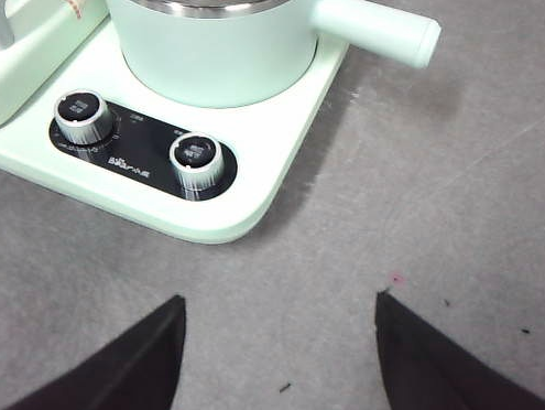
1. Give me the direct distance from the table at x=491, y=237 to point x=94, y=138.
I get 294 millimetres.
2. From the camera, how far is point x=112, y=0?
Estimated at 314 millimetres.
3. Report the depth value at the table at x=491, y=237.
Somewhere near 372 millimetres.
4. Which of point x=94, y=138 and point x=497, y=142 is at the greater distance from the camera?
It would be point x=497, y=142.
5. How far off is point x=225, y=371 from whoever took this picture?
319 millimetres or so.
